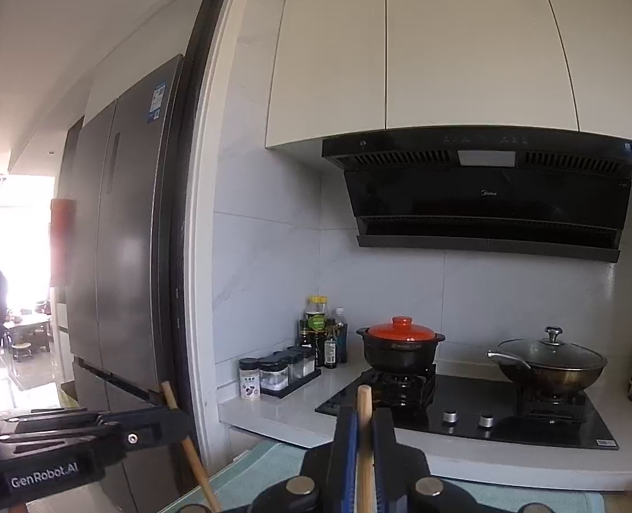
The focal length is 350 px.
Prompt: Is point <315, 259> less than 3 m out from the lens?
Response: yep

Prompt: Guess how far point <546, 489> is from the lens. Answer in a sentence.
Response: Along the camera's viewing axis, point <546, 489> is 0.453 m out.

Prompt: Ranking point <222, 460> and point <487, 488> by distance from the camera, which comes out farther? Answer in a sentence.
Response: When point <222, 460> and point <487, 488> are compared by camera distance, the farther is point <222, 460>.

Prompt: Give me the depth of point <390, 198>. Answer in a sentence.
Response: Point <390, 198> lies at roughly 1.077 m from the camera.

